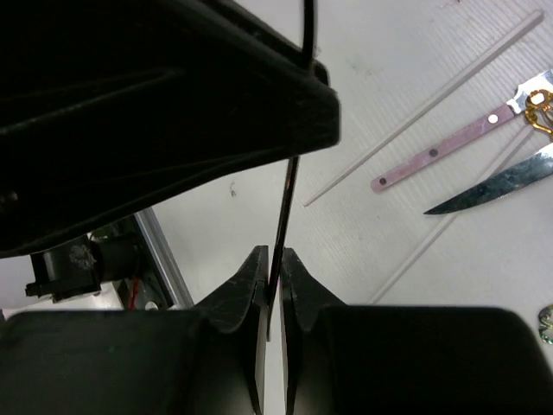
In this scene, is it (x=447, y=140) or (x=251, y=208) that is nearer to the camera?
(x=447, y=140)

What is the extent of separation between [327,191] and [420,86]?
12.0 centimetres

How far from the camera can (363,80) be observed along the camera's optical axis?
303 mm

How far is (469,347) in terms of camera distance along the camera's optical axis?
0.03 m

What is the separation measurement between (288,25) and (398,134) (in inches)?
6.33

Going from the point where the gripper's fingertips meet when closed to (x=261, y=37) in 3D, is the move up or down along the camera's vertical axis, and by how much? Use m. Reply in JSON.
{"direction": "up", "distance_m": 0.054}

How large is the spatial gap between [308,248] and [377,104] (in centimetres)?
15.1

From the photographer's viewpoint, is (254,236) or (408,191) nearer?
(408,191)

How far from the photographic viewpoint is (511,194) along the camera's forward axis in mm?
247

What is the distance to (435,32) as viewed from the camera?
0.882ft

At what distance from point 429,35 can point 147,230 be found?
402 mm

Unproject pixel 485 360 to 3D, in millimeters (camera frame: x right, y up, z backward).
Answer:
(19, -14, -31)

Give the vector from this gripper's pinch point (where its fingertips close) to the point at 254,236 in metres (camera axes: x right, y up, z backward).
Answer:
(-0.021, -0.013, -0.231)

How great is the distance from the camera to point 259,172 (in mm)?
371

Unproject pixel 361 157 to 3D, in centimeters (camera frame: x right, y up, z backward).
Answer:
(7.9, 4.3, -30.6)

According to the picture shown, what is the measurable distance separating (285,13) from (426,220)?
24.4 centimetres

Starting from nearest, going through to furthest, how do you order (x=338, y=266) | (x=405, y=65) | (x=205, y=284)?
(x=405, y=65)
(x=338, y=266)
(x=205, y=284)

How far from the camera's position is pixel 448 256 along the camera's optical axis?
273 mm

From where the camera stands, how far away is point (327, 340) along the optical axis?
0.04 m

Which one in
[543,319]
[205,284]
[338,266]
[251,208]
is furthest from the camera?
[205,284]

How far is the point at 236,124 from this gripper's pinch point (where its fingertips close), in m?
0.09

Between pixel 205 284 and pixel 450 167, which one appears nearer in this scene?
pixel 450 167

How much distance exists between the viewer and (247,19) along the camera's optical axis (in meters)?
0.07

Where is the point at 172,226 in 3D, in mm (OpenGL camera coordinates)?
(-135, -28, -456)

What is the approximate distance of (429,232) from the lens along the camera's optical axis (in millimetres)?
280

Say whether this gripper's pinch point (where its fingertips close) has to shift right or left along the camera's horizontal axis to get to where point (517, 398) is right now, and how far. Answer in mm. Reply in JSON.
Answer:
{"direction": "right", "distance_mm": 21}

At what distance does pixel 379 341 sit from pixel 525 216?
0.893 ft
